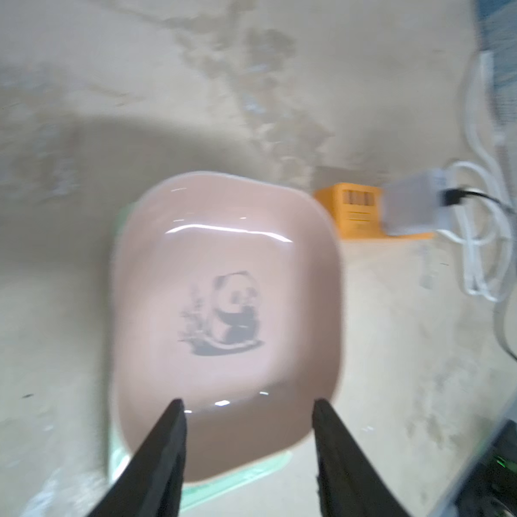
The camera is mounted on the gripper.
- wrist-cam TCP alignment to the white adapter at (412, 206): Right: 5.8 inches, up: 0.1 inches
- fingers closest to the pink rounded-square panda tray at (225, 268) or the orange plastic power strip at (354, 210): The pink rounded-square panda tray
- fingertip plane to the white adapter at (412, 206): 7.6 inches
